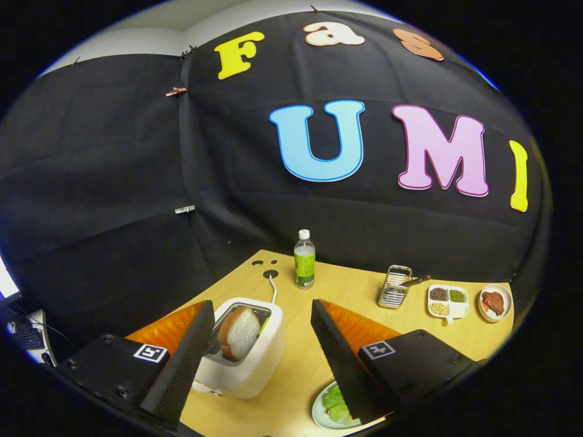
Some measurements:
Depth of the counter at pixel <296, 363> from the viewer (cm)? Return JSON.
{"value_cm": 32}
Nearer to camera: the bottle at pixel <305, 259>, or the white toaster at pixel <244, 358>? Return JSON.
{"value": "white toaster"}
I'd like to know how much farther the point at <219, 266> is than the point at <401, 271> from where the camera is. In cm, please. Return JSON.
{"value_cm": 43}
How far does the camera sit from the point at <113, 140> (cm)? Return JSON.
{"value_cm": 47}
Find the depth of the point at <347, 89>. In cm, please. Return JSON.
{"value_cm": 49}
